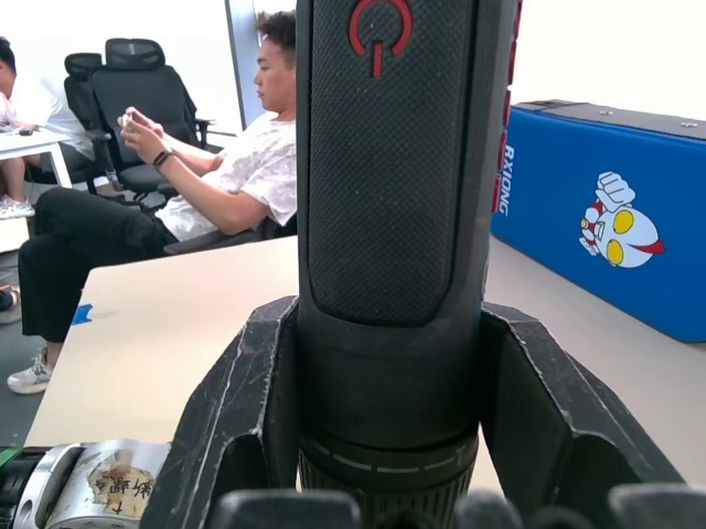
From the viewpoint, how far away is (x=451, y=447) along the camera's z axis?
0.08 metres

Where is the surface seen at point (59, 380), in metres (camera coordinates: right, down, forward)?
(-0.278, 0.113, 0.398)

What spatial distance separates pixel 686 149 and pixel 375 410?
45.8 centimetres

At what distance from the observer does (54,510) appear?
0.20m

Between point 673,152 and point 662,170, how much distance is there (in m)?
0.02

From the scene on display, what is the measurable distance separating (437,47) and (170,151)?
1.24 metres

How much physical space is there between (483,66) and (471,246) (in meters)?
0.03

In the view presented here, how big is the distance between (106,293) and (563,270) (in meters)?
0.58

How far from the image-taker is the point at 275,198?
1.15 meters

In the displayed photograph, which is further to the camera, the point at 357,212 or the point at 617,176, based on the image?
the point at 617,176

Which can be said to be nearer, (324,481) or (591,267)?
(324,481)

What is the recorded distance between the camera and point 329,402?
0.08m

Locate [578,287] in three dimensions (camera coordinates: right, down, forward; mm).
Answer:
(274, 33, 531)

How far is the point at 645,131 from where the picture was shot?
0.43 m

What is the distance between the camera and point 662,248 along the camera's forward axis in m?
0.43

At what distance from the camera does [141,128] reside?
116.2 centimetres

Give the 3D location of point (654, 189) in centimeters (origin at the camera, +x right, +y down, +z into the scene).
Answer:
(29.6, -7.1, 42.5)

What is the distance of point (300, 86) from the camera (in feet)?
0.21

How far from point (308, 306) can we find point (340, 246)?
0.52 inches

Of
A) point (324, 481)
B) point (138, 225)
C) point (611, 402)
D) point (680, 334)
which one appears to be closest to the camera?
point (611, 402)

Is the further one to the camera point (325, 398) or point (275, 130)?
point (275, 130)

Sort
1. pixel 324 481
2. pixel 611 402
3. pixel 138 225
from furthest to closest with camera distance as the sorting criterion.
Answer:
pixel 138 225 → pixel 324 481 → pixel 611 402

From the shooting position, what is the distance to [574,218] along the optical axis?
0.52m
